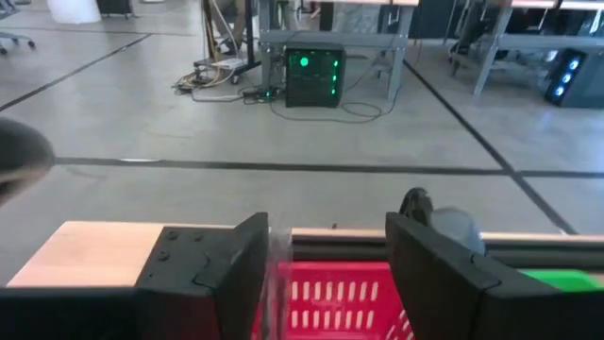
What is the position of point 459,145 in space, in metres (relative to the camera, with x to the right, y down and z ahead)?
(1.156, -0.200, 2.264)

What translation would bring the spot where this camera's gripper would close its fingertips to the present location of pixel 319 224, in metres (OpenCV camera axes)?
(0.068, 0.239, 1.428)

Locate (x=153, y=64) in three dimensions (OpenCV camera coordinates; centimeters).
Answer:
(-179.5, -128.8, 361.8)

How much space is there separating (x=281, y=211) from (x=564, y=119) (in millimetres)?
2828

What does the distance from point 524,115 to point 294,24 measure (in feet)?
7.487

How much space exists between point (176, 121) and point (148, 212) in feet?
3.571

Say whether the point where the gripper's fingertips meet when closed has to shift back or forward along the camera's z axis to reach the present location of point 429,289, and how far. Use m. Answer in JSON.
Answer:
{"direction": "back", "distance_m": 0.033}

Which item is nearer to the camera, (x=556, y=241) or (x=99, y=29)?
(x=556, y=241)

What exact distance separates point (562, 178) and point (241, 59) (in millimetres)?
3029

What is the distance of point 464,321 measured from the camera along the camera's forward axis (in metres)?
0.063

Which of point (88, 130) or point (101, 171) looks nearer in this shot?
point (101, 171)

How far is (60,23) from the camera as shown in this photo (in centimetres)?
494.1

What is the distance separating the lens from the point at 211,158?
2.002 m

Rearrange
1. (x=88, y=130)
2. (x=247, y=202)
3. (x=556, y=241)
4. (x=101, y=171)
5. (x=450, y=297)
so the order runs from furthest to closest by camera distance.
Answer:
(x=88, y=130)
(x=101, y=171)
(x=247, y=202)
(x=556, y=241)
(x=450, y=297)

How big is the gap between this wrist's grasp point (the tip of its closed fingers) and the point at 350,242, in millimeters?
148

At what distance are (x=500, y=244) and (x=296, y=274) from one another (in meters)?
0.188

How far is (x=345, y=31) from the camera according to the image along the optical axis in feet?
9.642

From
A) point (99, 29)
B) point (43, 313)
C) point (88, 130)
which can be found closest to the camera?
point (43, 313)

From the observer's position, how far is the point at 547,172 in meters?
2.015

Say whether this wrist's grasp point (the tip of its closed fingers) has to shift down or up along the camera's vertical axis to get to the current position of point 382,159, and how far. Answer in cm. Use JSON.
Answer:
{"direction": "up", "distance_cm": 11.1}

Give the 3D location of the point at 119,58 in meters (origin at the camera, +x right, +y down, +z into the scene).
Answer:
(-2.301, -1.429, 3.773)

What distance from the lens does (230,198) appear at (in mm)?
1672

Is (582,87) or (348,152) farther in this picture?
(582,87)

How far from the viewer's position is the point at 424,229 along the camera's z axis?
9.1 cm

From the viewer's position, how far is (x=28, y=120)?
2333 mm

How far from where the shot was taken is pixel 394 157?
210.0 cm

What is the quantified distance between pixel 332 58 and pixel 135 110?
5.621ft
